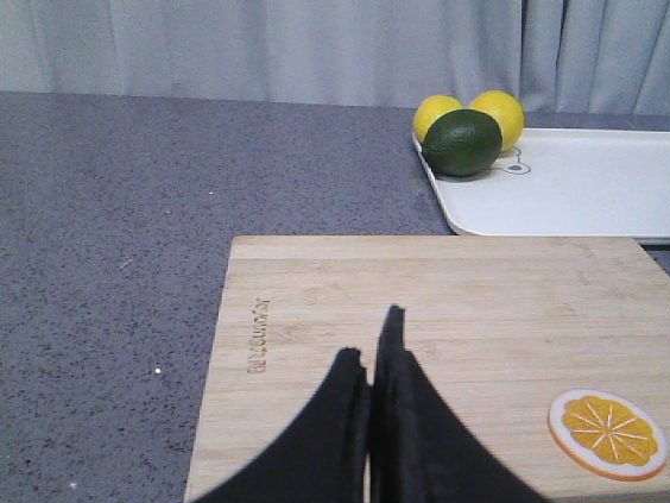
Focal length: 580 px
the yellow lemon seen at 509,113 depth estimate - 63.6 centimetres
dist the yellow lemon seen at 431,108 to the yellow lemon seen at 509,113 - 8.4 centimetres
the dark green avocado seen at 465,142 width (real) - 7.8 centimetres
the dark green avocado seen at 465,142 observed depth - 56.9 centimetres
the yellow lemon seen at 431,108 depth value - 64.0 centimetres
